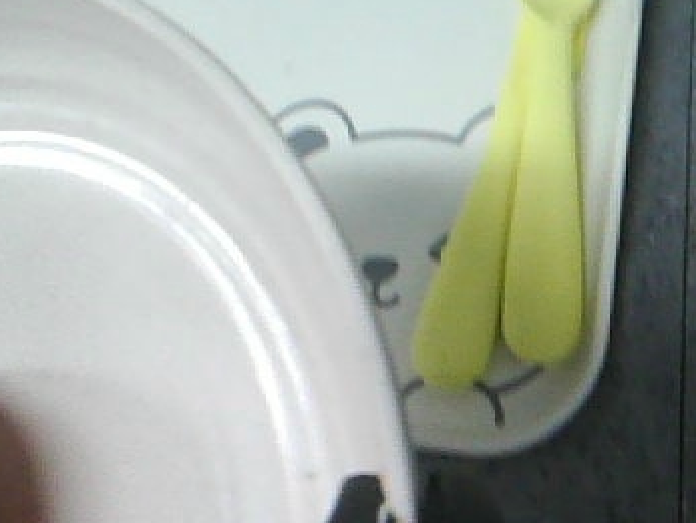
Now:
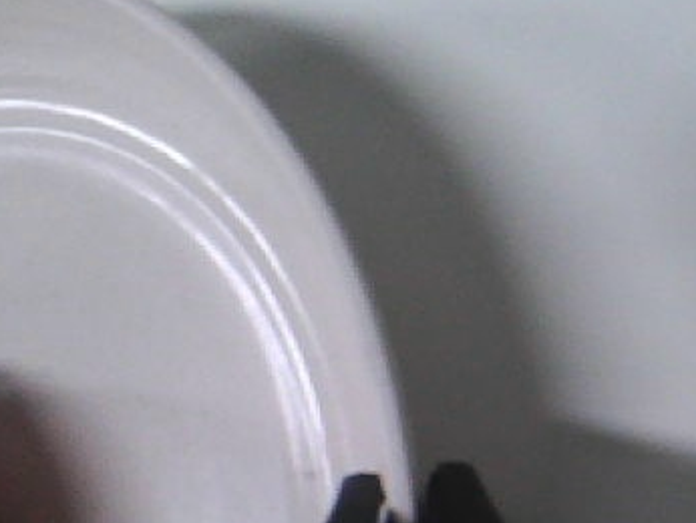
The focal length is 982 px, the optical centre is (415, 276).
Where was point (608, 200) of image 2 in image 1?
out of view
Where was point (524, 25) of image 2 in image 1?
out of view
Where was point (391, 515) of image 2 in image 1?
on the gripper
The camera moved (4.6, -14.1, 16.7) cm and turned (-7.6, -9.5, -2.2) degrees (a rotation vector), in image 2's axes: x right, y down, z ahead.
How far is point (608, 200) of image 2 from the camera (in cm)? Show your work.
Match in image 1: out of view, so can't triangulate
Estimated depth ≈ 13.7 cm
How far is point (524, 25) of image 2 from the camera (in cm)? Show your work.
Match in image 1: out of view, so can't triangulate
Estimated depth ≈ 15.3 cm
